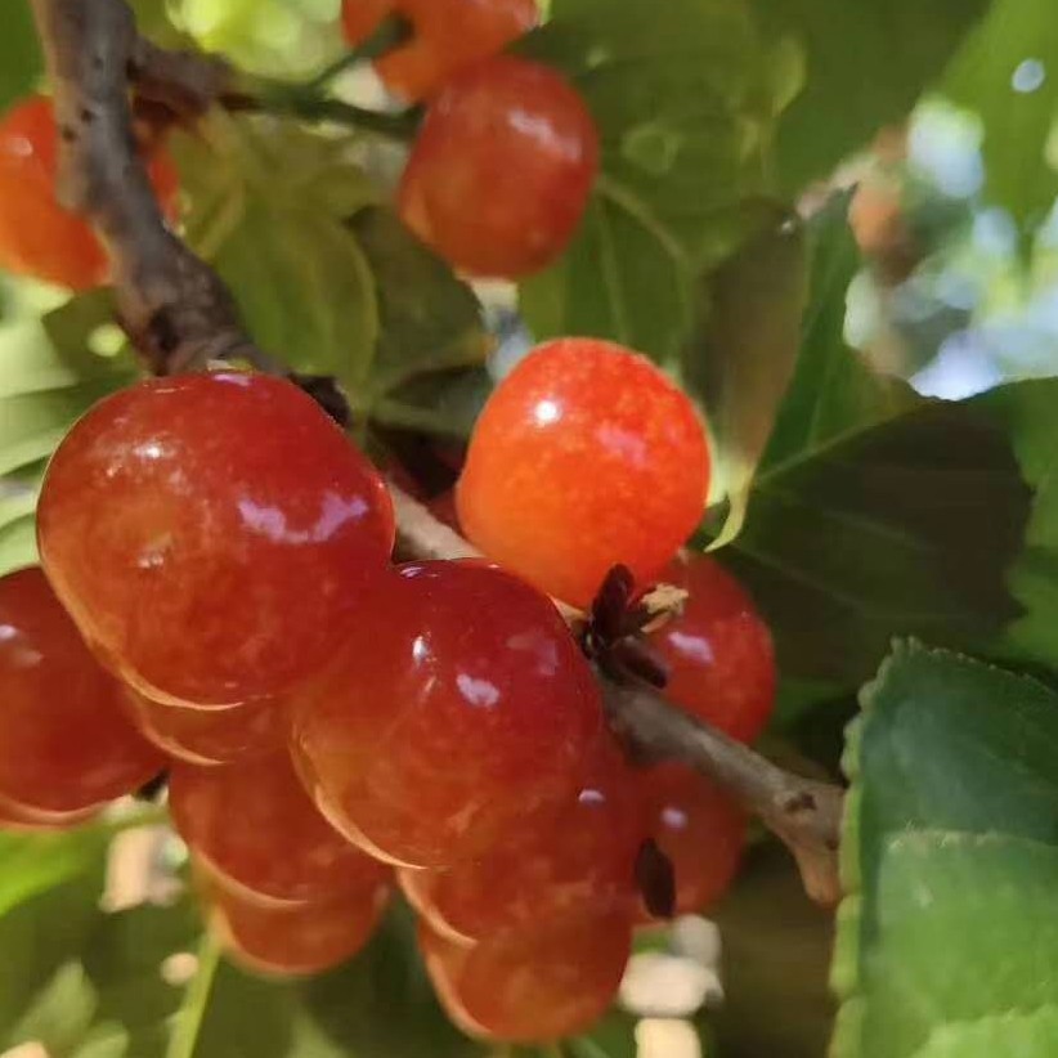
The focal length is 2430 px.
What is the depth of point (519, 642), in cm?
11.8
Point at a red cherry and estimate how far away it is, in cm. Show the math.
Pixel: (213, 536)
Edges: (45, 489), (372, 579)
Size in the image = √((372 - 45)² + (579 - 489)²) = 339 px
Real size ≈ 1.6 cm
Depth = focal length · real size / size in the image = 2430 · 1.6 / 339 = 11.5 cm
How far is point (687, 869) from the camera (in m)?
0.141
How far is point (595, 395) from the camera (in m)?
0.130
